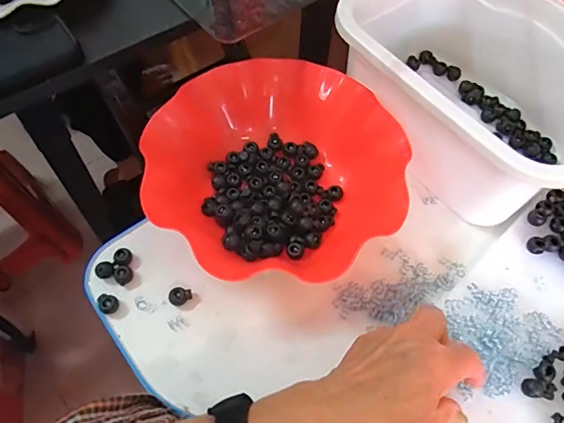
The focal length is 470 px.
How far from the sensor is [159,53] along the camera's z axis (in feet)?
1.858

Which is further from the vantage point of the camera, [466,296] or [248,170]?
[248,170]

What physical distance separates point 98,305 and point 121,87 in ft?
0.926

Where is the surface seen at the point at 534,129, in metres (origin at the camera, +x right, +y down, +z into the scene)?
(0.270, -0.088, 0.498)

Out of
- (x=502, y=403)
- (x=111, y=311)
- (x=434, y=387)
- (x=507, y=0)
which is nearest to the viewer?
(x=434, y=387)

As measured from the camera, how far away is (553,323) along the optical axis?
1.273ft

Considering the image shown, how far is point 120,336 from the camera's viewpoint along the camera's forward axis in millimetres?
387

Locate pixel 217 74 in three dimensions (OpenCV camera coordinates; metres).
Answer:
(-0.061, -0.129, 0.441)

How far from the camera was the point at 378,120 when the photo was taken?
0.428m

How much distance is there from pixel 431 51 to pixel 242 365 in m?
0.405

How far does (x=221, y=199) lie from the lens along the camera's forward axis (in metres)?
0.434

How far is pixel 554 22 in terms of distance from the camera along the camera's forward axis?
43.1 centimetres

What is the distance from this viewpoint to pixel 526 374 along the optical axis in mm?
365

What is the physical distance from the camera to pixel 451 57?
0.533 m

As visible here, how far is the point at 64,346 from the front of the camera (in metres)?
1.049

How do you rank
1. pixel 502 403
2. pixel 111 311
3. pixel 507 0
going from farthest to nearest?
pixel 507 0, pixel 111 311, pixel 502 403

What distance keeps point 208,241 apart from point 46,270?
0.766m

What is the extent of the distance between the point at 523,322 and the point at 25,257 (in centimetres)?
95.5

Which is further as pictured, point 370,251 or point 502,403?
point 370,251

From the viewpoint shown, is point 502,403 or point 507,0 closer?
point 502,403

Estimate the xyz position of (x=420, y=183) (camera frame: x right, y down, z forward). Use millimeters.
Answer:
(138, -28, 464)

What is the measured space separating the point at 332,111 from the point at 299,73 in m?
0.050

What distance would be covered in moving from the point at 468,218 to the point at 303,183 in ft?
0.528
